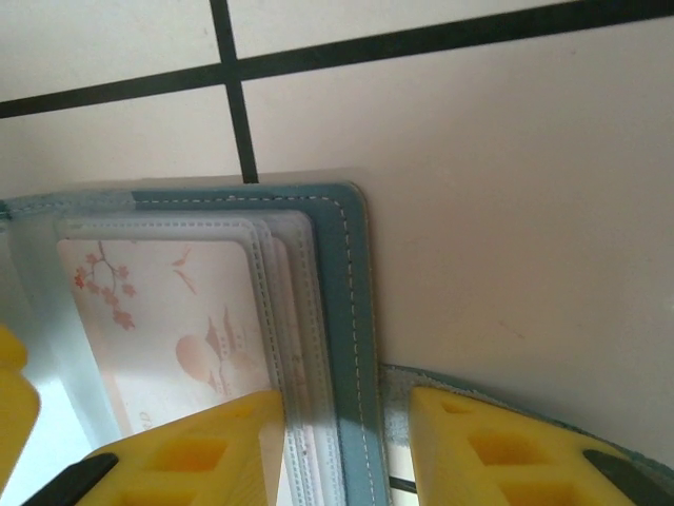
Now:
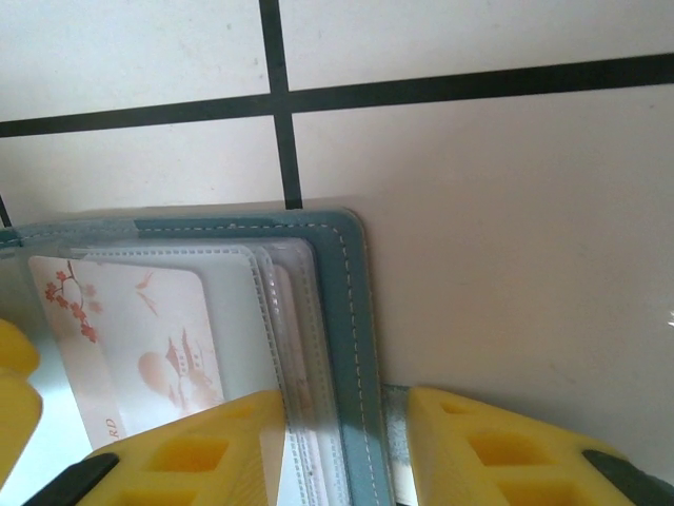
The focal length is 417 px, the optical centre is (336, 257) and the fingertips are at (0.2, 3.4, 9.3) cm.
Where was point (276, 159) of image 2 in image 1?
[231, 128]
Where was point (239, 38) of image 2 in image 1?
[189, 9]
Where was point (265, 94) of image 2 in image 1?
[216, 63]
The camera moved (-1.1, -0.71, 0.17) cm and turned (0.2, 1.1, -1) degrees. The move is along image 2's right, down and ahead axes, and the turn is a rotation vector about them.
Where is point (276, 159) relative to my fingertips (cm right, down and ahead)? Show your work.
Same point in image 1: (231, 128)
Lens distortion: small
Corrected for the turn = (231, 128) rotated by (-0.2, -1.1, 1) degrees = (225, 127)
Shift in x = 225 - 276 = -51 px
Pixels from centre = 225 - 336 = -111 px
Depth = (focal length * move right - pixels from centre * move ahead) / shift = (417 * (-1.1) - (-111) * 0.17) / (-51) = (-458.7 - (-18.87)) / (-51) = -439.83 / (-51) = 8.6 cm
Right of the camera = (x - centre x) * depth / focal length = (276 - 336) * 8.6 / 417 = -1.2 cm
Down from the camera = (y - centre y) * depth / focal length = (159 - 257) * 8.6 / 417 = -2.0 cm
Offset = (right, down, depth) - fingertips = (-1.2, -2.0, 8.6) - (0.2, 3.4, 9.3) = (-1.4, -5.4, -0.7) cm
Between the fingers? no
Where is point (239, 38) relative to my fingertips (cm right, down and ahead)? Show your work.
Same point in image 1: (189, 9)
Lens distortion: small
Corrected for the turn = (189, 9) rotated by (-0.2, -1.1, 1) degrees = (185, 7)
Shift in x = 185 - 239 = -54 px
Pixels from centre = 185 - 336 = -151 px
Depth = (focal length * move right - pixels from centre * move ahead) / shift = (417 * (-1.1) - (-151) * 0.17) / (-54) = (-458.7 - (-25.67)) / (-54) = -433.03 / (-54) = 8.0 cm
Right of the camera = (x - centre x) * depth / focal length = (239 - 336) * 8.0 / 417 = -1.9 cm
Down from the camera = (y - centre y) * depth / focal length = (38 - 257) * 8.0 / 417 = -4.2 cm
Offset = (right, down, depth) - fingertips = (-1.9, -4.2, 8.0) - (0.2, 3.4, 9.3) = (-2.1, -7.6, -1.3) cm
Between the fingers? no
